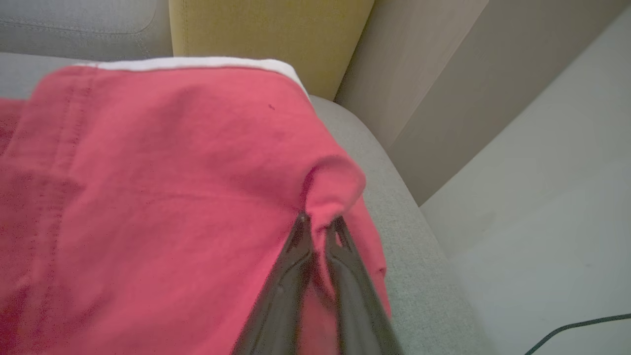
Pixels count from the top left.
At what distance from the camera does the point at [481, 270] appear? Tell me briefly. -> Maybe 49.8 cm.
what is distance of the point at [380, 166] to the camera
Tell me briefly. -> 31.6 cm, roughly.
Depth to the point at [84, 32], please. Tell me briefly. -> 34.6 cm, roughly.
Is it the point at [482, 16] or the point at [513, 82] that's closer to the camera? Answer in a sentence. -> It's the point at [482, 16].
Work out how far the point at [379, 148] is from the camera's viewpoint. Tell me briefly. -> Maybe 35.8 cm.
